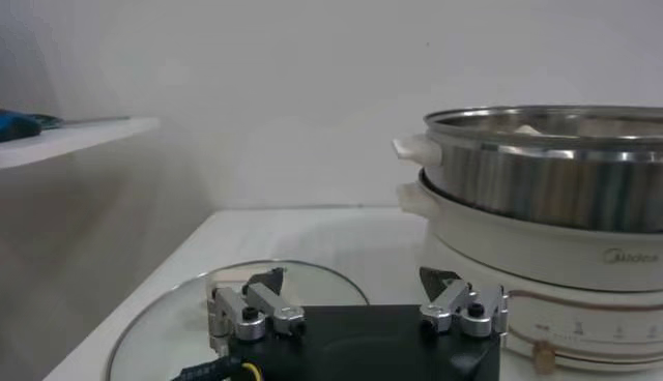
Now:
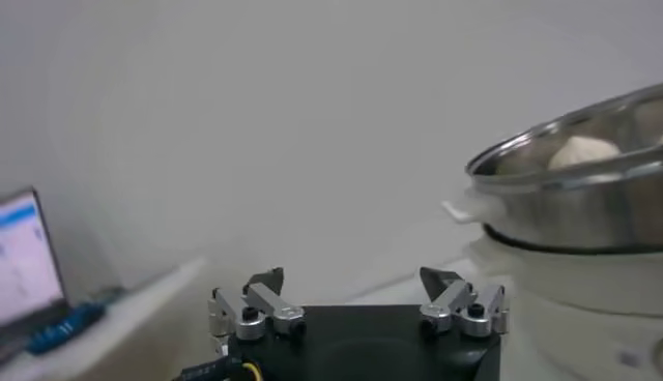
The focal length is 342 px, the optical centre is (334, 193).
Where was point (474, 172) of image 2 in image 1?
[433, 121]
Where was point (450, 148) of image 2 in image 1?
[424, 103]
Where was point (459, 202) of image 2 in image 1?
[407, 143]
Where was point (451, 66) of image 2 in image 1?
[457, 23]
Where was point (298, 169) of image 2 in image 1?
[276, 68]
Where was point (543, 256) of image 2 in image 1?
[457, 206]
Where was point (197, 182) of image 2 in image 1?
[168, 43]
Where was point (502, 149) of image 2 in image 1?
[465, 115]
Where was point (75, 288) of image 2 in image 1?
[4, 106]
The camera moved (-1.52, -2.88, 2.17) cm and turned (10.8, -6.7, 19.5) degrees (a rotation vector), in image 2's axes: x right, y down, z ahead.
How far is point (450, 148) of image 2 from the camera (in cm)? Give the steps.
Match in image 1: (424, 103)
Lens distortion: small
Without the rotation = (424, 103) rotated by (-10.8, 6.7, -19.5) degrees = (438, 135)
Disparity in y = 135 - 148 = -13 px
Pixels from centre = 135 - 193 = -58 px
Depth = (focal length × move down - pixels from centre × move ahead) / disparity = (342 × (-2.88) - (-58) × 2.17) / (-13) = (-984.96 - (-125.86)) / (-13) = -859.1 / (-13) = 66.1 cm
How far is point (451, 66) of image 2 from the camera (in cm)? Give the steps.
Match in image 1: (457, 23)
Lens distortion: small
Without the rotation = (457, 23) rotated by (-10.8, 6.7, -19.5) degrees = (439, 56)
Disparity in x = 439 - 451 = -12 px
Pixels from centre = 439 - 334 = 105 px
Depth = (focal length × move right - pixels from centre × move ahead) / disparity = (342 × (-1.52) - 105 × 2.17) / (-12) = (-519.84 - 227.85) / (-12) = -747.69 / (-12) = 62.3 cm
